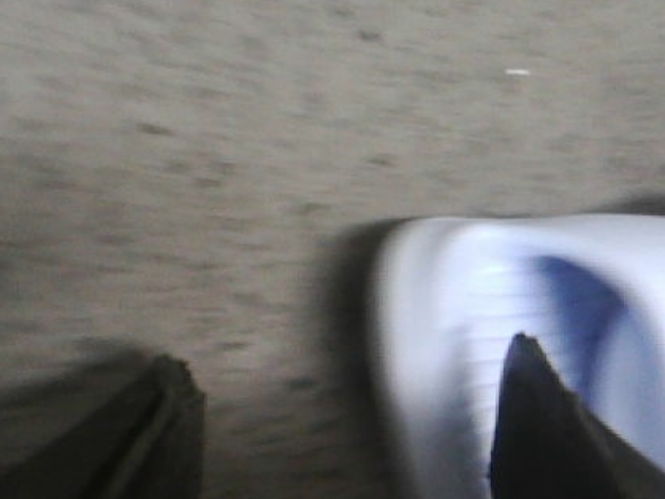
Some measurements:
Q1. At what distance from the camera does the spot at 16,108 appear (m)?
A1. 0.130 m

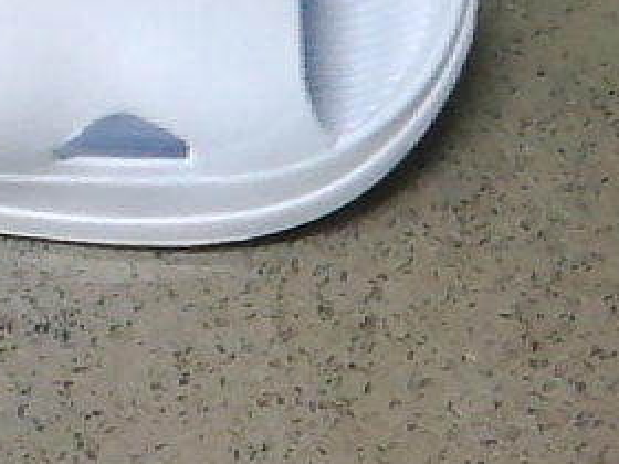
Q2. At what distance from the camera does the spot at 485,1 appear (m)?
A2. 0.329 m

